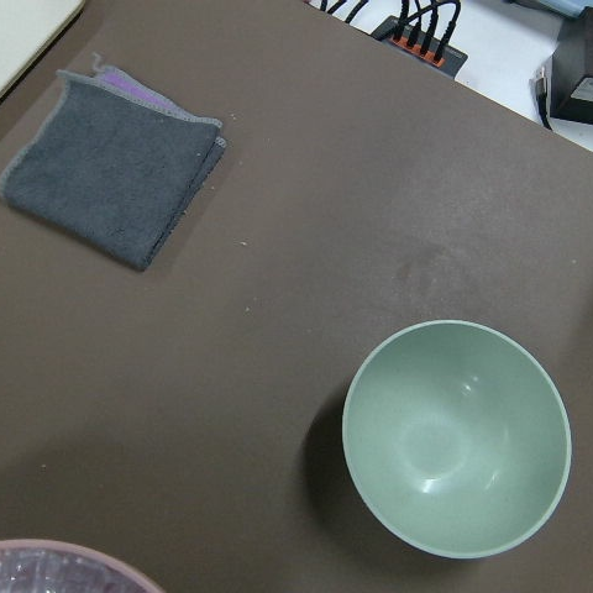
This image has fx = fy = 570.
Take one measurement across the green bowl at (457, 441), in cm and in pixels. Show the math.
Actual size: about 13.4 cm
Opposite edges: (456, 321), (456, 557)
Size in pixels = 557 - 321 = 236 px
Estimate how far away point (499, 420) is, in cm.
36.9
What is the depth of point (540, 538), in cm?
37.0
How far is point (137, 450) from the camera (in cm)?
37.0
